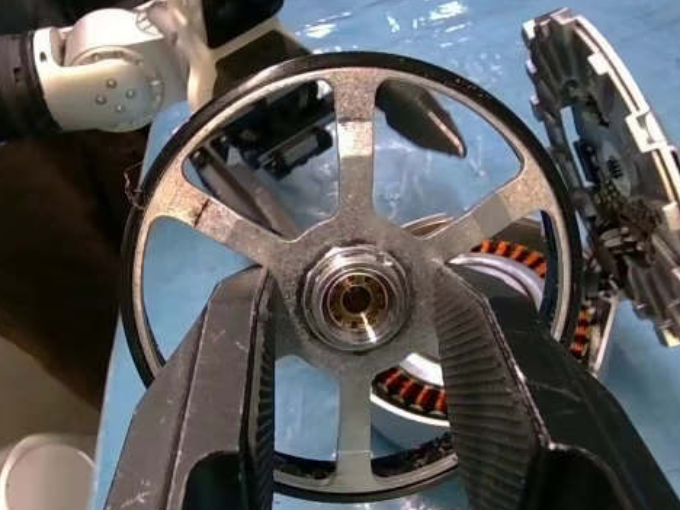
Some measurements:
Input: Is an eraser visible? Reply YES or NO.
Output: NO
Input: Find out if the spot at (658,154) is farther than 180 millimeters from the camera
Reply YES or NO.
Output: NO
Input: What's the range from the camera to the housing seen at (349,281)?
Output: 98 millimeters
Input: Guess how far the spot at (371,220) is from the lens.
Output: 99 millimeters
